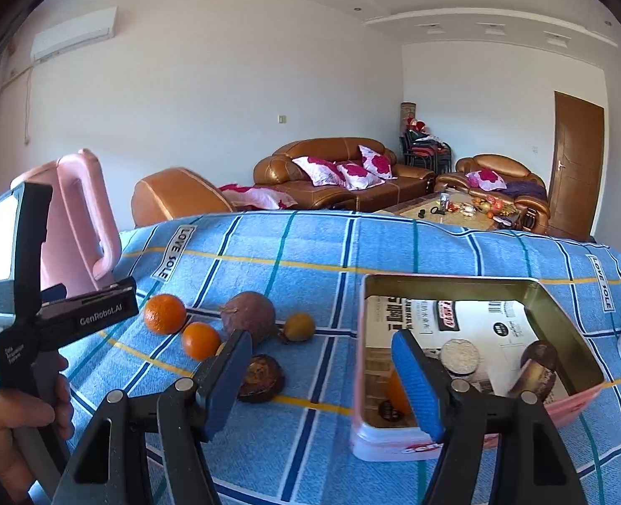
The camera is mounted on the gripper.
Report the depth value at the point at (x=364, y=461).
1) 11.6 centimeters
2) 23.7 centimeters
1) 11.6 centimeters
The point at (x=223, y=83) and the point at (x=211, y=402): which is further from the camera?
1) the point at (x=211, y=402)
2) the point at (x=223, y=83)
2) the point at (x=223, y=83)
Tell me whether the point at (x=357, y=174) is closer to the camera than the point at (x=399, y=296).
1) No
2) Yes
1) No
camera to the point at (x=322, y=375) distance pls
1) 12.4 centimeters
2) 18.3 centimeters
2) 18.3 centimeters
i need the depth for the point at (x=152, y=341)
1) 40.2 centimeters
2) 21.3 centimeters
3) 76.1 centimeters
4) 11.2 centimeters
2) 21.3 centimeters
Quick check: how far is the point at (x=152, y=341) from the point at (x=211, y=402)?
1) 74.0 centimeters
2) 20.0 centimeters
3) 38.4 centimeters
2) 20.0 centimeters
